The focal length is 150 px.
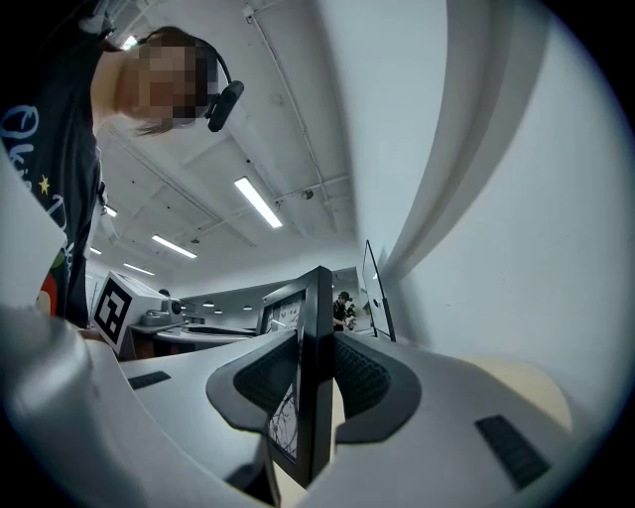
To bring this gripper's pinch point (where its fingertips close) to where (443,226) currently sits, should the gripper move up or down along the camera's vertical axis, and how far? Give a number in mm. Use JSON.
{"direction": "up", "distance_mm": 208}

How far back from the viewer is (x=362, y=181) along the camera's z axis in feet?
5.066

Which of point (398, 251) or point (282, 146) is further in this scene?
point (282, 146)

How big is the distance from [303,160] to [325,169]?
0.393 meters

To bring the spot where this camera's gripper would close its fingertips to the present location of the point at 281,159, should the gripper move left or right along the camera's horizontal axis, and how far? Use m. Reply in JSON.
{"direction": "left", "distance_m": 0.540}

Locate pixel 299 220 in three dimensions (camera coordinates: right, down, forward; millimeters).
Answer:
(-393, -792, 3331)

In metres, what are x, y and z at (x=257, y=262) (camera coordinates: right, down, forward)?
(-1.681, 0.198, 4.094)

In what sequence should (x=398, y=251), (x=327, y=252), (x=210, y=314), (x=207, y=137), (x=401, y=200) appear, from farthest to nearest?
(x=210, y=314)
(x=327, y=252)
(x=207, y=137)
(x=398, y=251)
(x=401, y=200)

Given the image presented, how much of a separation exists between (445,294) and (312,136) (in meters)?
2.243

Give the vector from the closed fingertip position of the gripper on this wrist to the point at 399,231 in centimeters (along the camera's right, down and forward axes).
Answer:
(57.0, -21.5, 82.6)

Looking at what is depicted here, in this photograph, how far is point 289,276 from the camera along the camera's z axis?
3.785 meters

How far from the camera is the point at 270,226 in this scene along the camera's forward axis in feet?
11.777

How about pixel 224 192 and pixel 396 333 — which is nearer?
pixel 396 333

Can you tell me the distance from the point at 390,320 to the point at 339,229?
286.7 cm

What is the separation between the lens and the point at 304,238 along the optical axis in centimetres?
398.7

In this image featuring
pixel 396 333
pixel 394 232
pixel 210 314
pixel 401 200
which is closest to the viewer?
pixel 401 200

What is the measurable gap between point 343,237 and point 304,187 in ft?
5.493

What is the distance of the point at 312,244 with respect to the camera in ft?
12.757

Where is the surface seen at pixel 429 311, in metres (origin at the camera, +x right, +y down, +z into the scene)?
(0.879, 0.433, 0.964)

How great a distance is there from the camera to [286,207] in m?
2.962

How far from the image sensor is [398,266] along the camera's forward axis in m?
1.536

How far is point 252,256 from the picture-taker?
4.181m

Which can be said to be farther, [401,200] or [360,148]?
[360,148]

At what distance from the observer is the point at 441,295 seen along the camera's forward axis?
0.780m

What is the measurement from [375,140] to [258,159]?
1808 millimetres

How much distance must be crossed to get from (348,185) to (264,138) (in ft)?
5.085

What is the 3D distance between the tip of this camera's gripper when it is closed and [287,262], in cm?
387.1
